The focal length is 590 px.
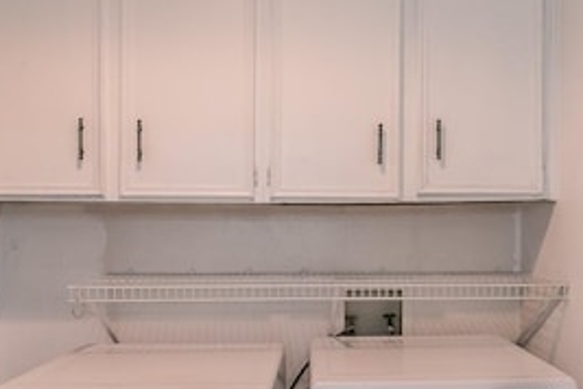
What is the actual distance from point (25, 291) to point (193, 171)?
2.72 feet

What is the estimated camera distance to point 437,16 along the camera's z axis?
189 cm

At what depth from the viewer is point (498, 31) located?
190 centimetres

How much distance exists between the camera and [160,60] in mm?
1868

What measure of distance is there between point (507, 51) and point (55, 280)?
5.71ft

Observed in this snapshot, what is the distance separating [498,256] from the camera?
2.20 metres

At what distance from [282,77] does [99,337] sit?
1143mm

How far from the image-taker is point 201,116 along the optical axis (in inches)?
73.8

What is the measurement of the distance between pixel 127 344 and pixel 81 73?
36.9 inches

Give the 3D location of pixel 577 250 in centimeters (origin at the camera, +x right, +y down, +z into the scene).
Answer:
(86, 17, 174)

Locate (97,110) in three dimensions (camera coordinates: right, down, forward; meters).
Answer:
(-0.59, -0.25, 1.88)

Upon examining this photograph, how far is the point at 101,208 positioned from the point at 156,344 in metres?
0.53

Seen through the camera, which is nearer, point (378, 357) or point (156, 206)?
point (378, 357)

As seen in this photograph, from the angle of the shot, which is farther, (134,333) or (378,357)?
(134,333)

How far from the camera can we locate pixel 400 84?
189 centimetres

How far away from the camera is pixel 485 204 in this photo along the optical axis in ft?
7.16

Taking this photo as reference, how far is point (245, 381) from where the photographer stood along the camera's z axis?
148cm

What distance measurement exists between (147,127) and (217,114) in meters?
0.22

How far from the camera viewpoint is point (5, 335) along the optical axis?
2.15 meters

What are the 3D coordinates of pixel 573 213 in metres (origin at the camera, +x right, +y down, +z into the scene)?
(0.87, 0.06, 1.78)
